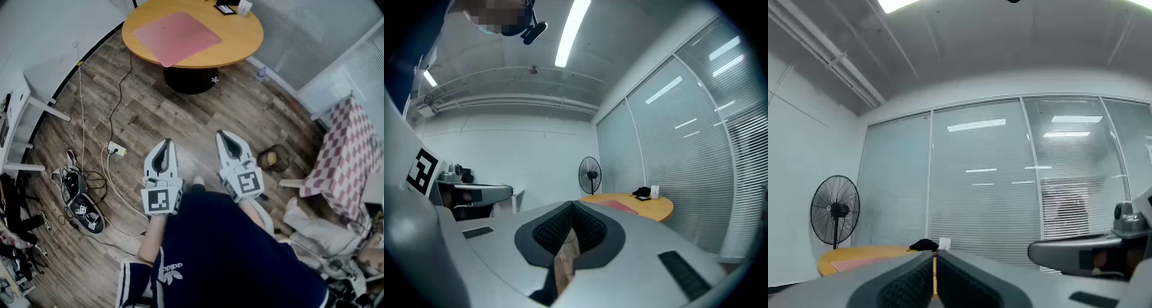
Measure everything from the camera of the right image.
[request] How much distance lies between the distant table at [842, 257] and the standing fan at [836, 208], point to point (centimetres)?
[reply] 87.3 centimetres
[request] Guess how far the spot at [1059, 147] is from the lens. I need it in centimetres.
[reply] 146.2 centimetres
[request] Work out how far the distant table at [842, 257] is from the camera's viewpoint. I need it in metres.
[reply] 0.569 metres
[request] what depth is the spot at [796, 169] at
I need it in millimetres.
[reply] 1044 millimetres
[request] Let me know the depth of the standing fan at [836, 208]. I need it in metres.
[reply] 1.181 metres
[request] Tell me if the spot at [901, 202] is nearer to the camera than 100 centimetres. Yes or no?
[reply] no
